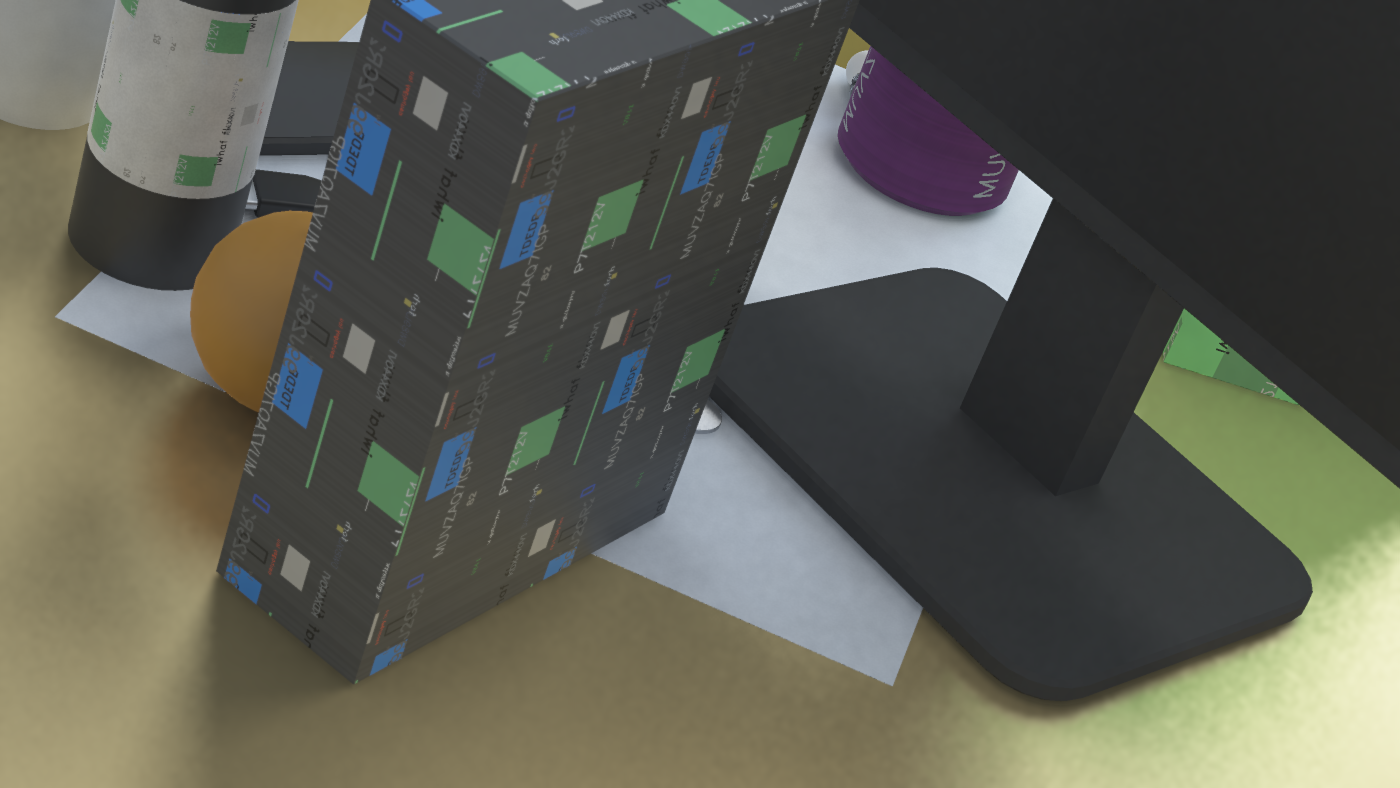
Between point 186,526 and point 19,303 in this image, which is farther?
point 19,303

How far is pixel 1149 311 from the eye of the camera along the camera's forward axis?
3.313ft

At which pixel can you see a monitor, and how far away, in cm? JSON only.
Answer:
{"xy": [1140, 227], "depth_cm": 98.9}

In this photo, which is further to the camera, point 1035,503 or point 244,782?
point 1035,503

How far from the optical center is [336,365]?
2.718ft

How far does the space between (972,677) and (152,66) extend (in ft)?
1.142

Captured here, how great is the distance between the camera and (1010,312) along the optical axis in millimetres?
1055

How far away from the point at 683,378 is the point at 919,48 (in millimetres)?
193

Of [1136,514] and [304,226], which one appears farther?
[1136,514]

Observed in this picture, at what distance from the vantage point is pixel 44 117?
3.479 feet

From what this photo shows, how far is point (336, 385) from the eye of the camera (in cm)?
83.1

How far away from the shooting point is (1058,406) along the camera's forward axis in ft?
3.430

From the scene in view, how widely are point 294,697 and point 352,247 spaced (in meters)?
0.144

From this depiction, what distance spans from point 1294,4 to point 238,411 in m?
0.379

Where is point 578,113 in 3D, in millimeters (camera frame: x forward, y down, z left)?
(773, -77, 33)

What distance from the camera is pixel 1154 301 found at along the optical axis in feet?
3.306

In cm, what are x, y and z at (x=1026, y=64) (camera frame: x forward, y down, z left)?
(101.5, -11.9, -11.8)

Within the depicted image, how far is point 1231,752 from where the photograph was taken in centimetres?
97.7
